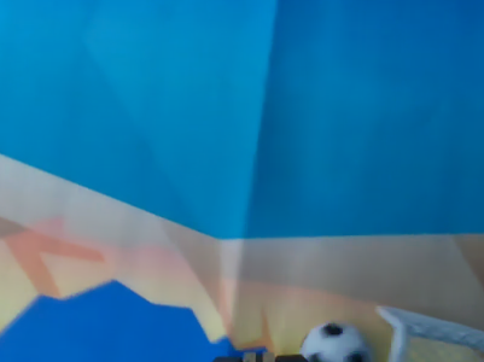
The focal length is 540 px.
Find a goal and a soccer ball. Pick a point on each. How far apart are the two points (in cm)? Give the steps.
Goal: at (449, 356), depth ~ 27.9 cm
Soccer ball: at (336, 349), depth ~ 26.4 cm
Offset across the image ~ 6.0 cm
Depth offset = 27.9 - 26.4 = 1.5 cm
Distance = sqrt(offset across the image**2 + depth offset**2) = sqrt(6.0**2 + 1.5**2) = 6.2 cm
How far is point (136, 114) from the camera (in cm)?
29.3
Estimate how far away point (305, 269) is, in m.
0.28
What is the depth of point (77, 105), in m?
0.29
